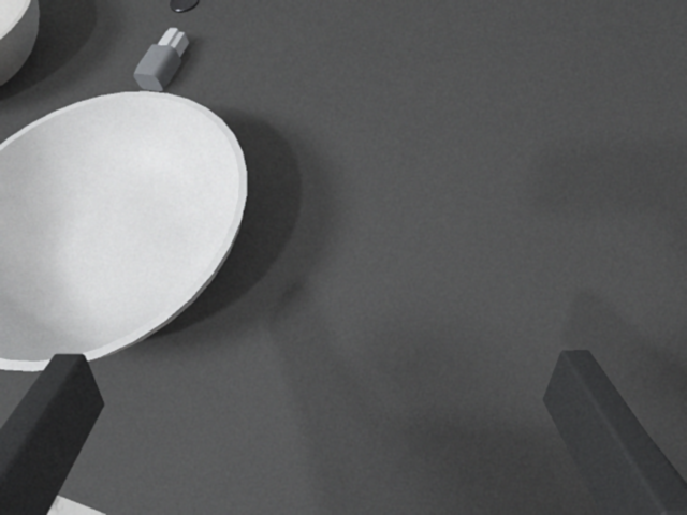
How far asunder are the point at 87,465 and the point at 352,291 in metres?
0.114

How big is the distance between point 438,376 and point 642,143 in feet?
0.462

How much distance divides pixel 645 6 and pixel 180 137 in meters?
0.252

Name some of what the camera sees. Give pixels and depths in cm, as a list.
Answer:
- coin (183, 5): 28.4 cm
- plug (161, 61): 24.3 cm
- bowl (112, 223): 20.3 cm

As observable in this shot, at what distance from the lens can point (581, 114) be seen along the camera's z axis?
20.8 cm

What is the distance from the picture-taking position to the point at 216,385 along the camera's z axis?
166 millimetres

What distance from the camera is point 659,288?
0.165 meters

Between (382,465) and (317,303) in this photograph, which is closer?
(382,465)

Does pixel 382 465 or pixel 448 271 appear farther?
pixel 448 271

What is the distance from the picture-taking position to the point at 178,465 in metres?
0.154

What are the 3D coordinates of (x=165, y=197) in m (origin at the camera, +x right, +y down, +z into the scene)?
(-0.083, -0.028, 0.207)

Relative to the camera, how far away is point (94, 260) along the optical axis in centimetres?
19.4

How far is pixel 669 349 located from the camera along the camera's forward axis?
0.154m

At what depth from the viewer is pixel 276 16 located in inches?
10.66

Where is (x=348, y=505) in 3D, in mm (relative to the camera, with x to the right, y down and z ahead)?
(2, 80, 142)

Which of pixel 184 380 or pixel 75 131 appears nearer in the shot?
pixel 184 380

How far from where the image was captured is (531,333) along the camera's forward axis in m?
0.162

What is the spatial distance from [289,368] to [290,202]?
7.6cm
